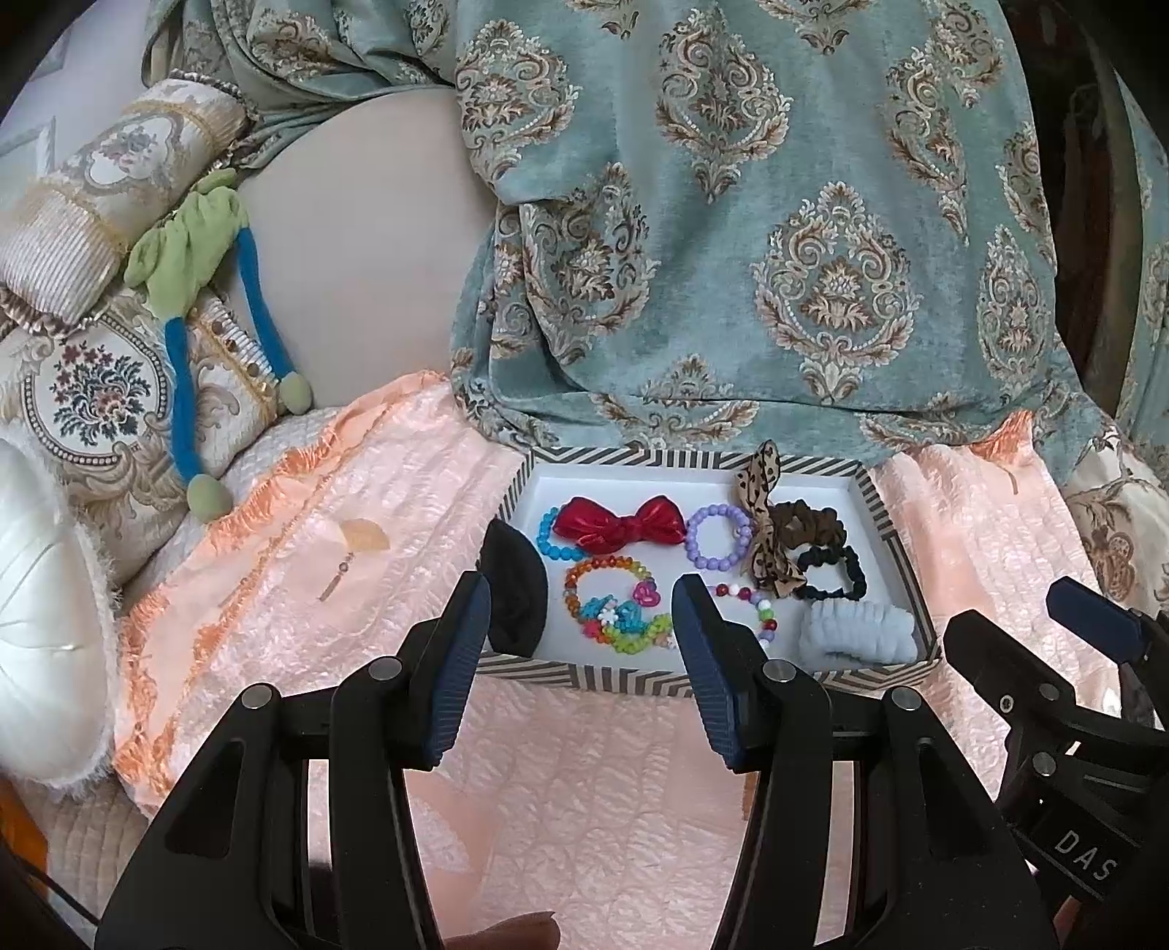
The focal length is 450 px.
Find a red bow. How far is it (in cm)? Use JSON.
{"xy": [586, 522], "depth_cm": 36.5}
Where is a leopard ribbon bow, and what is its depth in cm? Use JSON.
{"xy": [773, 572], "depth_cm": 31.3}
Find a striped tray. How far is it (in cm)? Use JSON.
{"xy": [627, 476], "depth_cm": 43.3}
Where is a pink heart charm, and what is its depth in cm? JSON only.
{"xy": [647, 595], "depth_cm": 32.0}
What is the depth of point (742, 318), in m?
0.465
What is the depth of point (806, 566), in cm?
31.7
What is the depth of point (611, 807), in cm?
20.4
